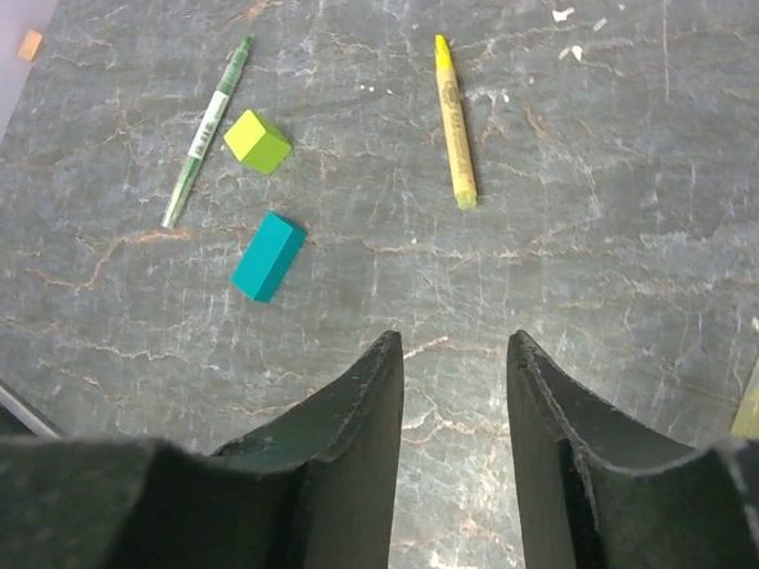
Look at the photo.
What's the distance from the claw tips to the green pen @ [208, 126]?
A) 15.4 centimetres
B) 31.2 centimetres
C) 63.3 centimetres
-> B) 31.2 centimetres
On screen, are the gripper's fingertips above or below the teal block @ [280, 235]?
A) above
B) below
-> B) below
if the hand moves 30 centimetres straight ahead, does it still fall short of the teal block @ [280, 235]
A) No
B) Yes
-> A) No
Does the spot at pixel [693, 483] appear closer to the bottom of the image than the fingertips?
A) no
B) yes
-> B) yes
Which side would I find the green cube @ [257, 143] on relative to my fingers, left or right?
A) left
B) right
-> A) left
